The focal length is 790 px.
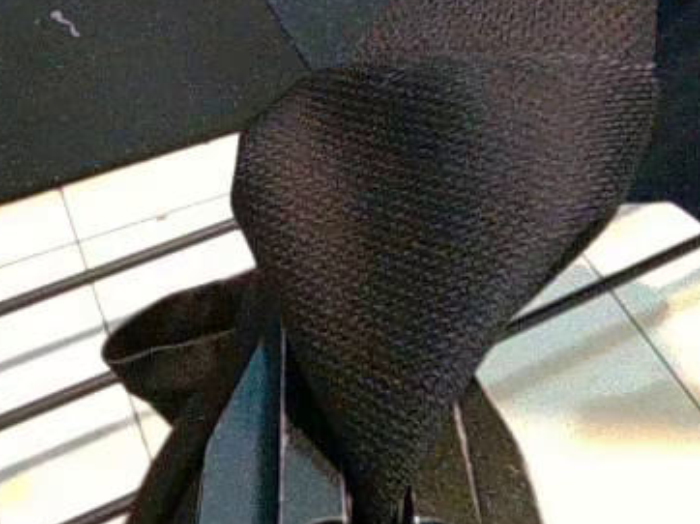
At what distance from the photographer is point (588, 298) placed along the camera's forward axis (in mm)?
829

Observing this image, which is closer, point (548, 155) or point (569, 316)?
point (548, 155)

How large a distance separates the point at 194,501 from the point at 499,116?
0.04 metres

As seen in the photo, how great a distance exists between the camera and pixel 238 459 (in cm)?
7.2

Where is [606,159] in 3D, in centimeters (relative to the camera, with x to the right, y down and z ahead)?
(2.5, -1.0, 7.7)

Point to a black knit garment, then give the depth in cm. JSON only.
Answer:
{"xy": [455, 209], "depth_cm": 7.1}

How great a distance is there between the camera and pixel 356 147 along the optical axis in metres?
0.08

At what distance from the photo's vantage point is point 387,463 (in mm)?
70

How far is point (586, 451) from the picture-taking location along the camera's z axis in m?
0.81

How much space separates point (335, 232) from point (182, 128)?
90.1 centimetres

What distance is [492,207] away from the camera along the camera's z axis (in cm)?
7.1

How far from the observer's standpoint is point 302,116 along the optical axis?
83 millimetres

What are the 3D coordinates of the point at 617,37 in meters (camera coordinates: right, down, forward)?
(0.029, -0.024, 0.084)

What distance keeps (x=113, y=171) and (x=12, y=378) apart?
0.879ft

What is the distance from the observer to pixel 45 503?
0.71 metres

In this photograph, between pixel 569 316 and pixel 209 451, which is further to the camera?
pixel 569 316

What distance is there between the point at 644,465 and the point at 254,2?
748 mm
